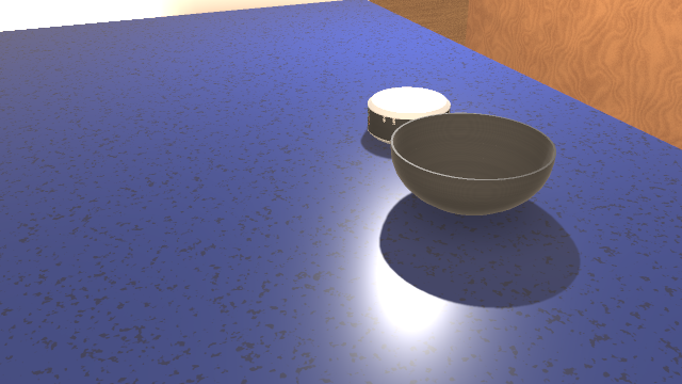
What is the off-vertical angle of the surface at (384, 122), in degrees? 0
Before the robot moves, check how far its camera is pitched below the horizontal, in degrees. 29
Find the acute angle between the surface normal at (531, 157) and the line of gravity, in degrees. 64
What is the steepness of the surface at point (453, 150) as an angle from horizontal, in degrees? 49
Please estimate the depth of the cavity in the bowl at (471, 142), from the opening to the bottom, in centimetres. 5
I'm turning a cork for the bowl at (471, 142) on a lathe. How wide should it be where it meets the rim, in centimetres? 12
